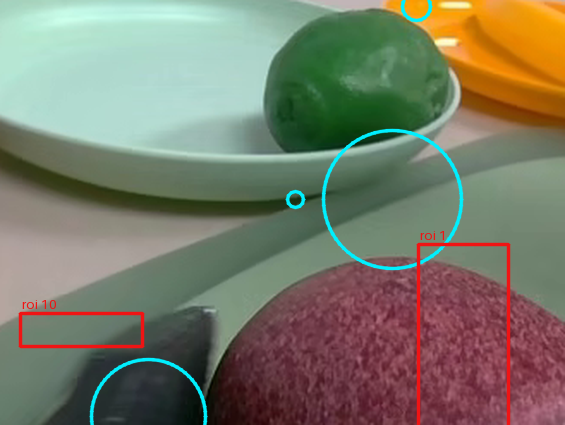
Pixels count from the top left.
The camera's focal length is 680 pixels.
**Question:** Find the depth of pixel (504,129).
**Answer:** 11.5 inches

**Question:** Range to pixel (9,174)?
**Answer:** 8.5 inches

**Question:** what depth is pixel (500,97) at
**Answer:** 12.1 inches

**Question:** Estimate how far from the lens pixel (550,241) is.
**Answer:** 8.2 inches

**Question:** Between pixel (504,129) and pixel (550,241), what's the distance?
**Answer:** 3.7 inches

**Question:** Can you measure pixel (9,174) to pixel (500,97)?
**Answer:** 8.2 inches

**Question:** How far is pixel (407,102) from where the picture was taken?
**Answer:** 8.7 inches

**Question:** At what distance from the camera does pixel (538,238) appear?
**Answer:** 8.3 inches

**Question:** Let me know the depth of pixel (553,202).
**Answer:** 9.2 inches

